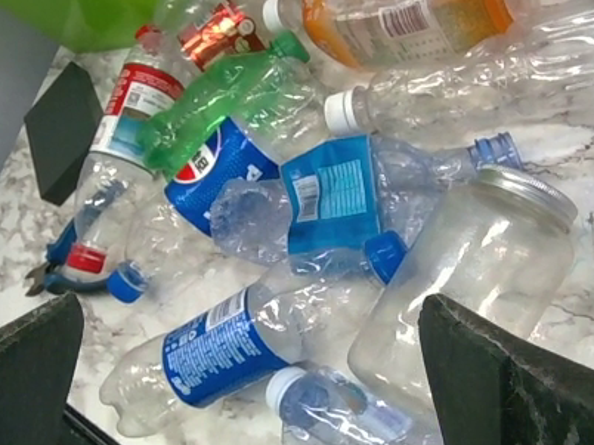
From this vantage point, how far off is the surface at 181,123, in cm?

46.3cm

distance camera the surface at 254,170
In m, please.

0.417m

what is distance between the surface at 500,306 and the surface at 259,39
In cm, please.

30.6cm

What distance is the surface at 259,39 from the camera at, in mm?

484mm

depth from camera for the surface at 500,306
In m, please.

0.286m

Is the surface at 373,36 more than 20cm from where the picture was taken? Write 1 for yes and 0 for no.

1

